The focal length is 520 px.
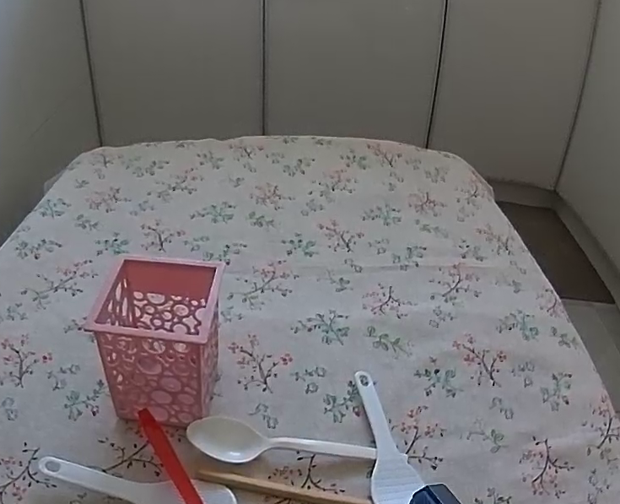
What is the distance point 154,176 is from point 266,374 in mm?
364

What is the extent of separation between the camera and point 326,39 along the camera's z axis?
1103 mm

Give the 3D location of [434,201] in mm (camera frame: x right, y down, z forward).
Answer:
(166, -70, 680)

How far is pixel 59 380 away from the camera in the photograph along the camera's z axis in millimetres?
372

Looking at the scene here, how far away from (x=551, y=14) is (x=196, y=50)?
2.773ft

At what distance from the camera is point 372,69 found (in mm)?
1150

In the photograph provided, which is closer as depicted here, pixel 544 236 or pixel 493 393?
pixel 493 393

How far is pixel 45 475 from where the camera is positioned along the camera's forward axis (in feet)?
0.952

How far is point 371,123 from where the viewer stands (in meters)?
1.229

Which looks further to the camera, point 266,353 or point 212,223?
point 212,223

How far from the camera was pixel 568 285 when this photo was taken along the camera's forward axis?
113.5 centimetres

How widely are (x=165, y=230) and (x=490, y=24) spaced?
0.947 m

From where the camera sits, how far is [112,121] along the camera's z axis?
1179 millimetres

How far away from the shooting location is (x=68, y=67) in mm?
970

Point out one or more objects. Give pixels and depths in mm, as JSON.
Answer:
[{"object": "pink perforated utensil holder", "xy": [159, 339], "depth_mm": 297}, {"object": "white spoon", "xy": [233, 441], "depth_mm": 348}]

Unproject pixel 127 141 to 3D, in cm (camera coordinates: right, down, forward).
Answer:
(-43.6, -28.4, 121.5)

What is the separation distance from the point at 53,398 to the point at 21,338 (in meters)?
0.081

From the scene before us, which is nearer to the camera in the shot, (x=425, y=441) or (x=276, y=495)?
(x=276, y=495)
